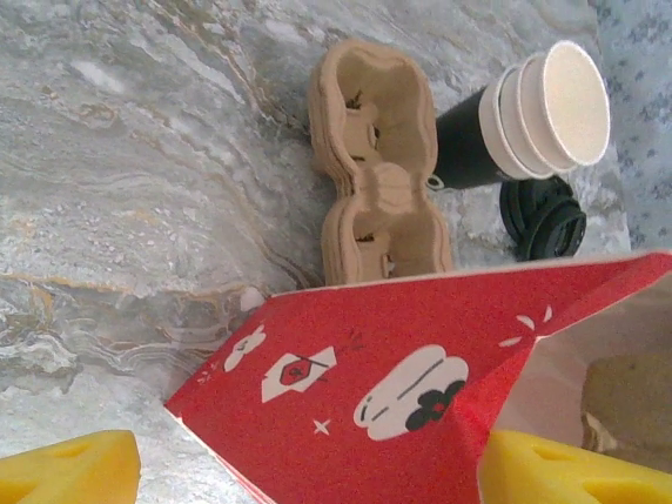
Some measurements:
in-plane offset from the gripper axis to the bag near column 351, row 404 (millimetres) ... 15 right, then 34 down
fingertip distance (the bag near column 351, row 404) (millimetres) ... 67
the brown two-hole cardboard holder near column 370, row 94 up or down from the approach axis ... up
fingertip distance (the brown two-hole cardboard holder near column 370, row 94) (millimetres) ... 335
